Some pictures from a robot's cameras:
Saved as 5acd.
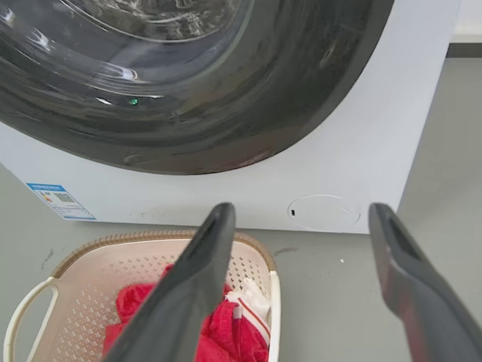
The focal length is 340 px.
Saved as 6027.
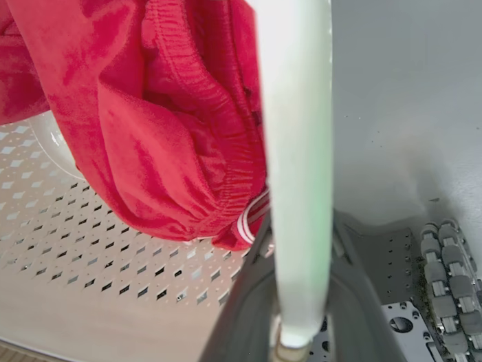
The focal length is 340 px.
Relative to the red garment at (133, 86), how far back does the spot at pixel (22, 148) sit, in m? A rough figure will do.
roughly 0.10 metres
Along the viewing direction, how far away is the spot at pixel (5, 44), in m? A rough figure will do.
roughly 0.26 metres
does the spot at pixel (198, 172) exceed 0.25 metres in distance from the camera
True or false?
false
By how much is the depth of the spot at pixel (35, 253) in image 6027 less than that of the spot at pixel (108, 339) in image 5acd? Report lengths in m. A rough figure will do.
0.29 metres
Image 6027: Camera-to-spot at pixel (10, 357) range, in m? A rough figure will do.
roughly 0.16 metres
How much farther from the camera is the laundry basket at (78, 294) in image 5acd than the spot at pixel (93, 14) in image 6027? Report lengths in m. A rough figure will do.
0.30 metres
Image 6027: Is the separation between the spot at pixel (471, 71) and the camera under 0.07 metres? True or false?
false
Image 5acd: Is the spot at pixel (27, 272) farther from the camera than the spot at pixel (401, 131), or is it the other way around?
the spot at pixel (27, 272)
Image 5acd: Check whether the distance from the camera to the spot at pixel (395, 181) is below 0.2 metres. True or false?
false
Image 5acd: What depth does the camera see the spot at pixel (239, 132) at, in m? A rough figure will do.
roughly 0.37 metres
